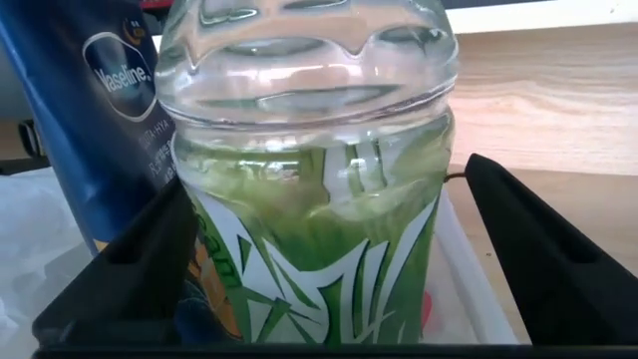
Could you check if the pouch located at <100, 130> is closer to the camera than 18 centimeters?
yes
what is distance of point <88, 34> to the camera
8.6 centimeters
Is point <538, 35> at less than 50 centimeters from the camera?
yes
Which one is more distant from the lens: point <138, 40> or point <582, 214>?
point <582, 214>
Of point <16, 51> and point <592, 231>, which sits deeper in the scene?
point <592, 231>
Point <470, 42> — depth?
33.9 centimeters
